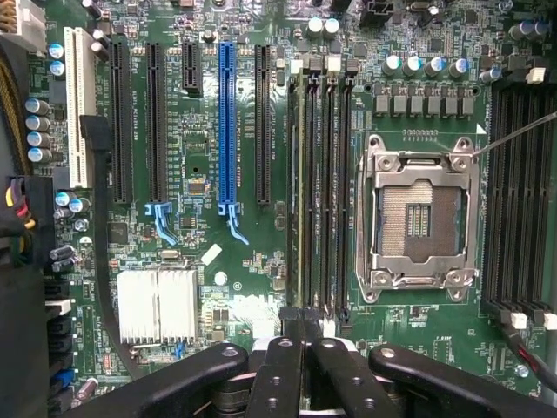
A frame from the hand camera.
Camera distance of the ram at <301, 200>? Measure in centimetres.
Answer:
20.7cm
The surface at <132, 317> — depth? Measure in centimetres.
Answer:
20.0cm
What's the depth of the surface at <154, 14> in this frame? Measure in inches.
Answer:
7.7in
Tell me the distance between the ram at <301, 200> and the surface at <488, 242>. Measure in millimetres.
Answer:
120mm
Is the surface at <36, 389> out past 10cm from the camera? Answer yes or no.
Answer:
Yes
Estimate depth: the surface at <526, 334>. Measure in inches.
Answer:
8.8in
